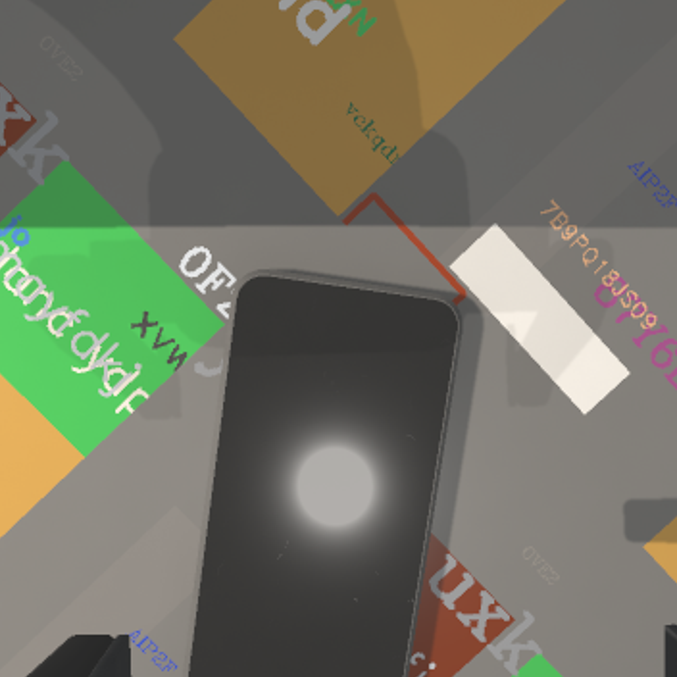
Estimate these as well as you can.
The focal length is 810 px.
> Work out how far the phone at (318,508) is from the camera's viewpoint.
26 centimetres
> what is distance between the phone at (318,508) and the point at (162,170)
12 centimetres
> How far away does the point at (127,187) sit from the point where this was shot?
26 centimetres
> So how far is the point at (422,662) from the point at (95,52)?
22 centimetres
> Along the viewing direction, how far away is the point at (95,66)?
25 centimetres
